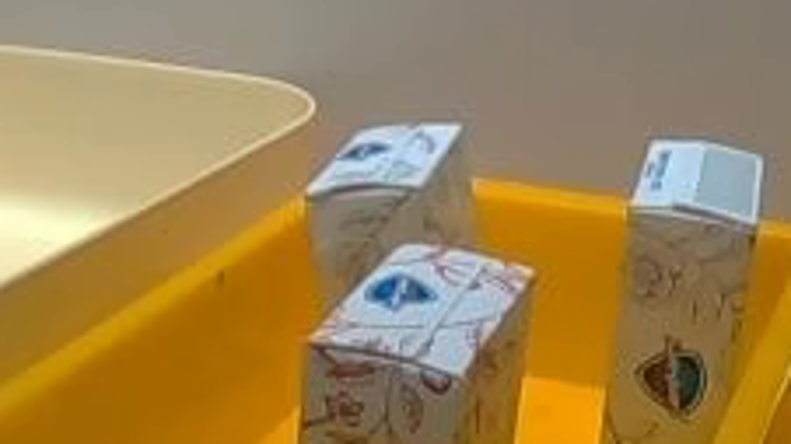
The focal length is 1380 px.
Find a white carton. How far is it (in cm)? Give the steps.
Pixel: (694, 211)
Edge pixels: (618, 323), (736, 338)
Apparent size = √((736 − 618)² + (338 − 323)²) = 119 px
Physical size ≈ 3.3 cm
Distance from the camera = focal length × physical size ÷ apparent size = 1380 × 3.3 ÷ 119 = 38.3 cm
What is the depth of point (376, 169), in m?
0.39
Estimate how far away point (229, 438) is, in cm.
43.0
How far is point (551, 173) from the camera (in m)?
0.55
